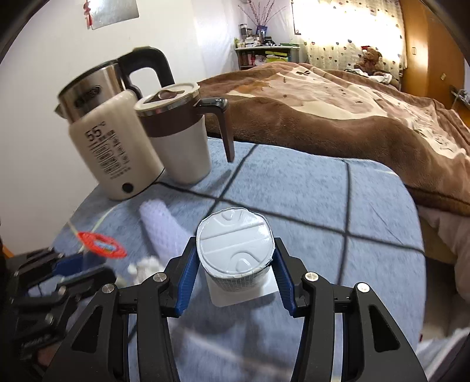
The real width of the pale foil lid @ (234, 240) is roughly 4.5 centimeters.
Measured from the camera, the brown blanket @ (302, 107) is 51.6 centimeters away.
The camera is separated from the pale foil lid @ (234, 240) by 10.4 centimeters.
